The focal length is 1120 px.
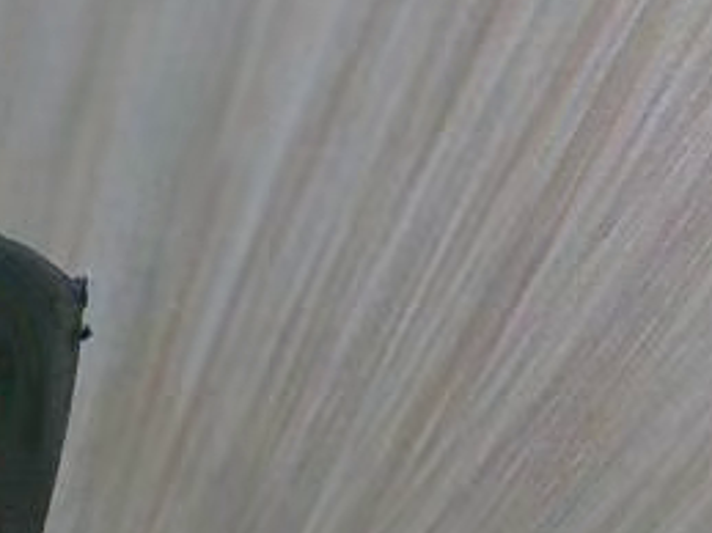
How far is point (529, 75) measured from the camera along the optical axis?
0.162m

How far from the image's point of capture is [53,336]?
3.64 inches

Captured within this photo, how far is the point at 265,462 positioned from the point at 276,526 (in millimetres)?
18

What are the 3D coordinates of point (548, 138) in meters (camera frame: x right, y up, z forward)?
(0.029, 0.019, 0.167)

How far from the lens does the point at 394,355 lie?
7.76 inches

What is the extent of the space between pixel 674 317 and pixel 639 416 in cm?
2.3

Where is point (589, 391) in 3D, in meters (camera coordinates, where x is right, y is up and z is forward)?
(0.040, -0.021, 0.193)

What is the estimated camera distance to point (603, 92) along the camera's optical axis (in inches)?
6.30

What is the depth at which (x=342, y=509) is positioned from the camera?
0.731 feet

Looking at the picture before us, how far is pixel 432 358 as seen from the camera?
0.643 ft

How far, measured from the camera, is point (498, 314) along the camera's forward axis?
188mm

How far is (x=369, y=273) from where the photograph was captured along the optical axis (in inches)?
7.39

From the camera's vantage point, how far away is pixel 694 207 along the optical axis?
166mm

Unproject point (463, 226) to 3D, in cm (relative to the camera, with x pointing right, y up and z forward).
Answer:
(1.7, 0.6, 17.9)
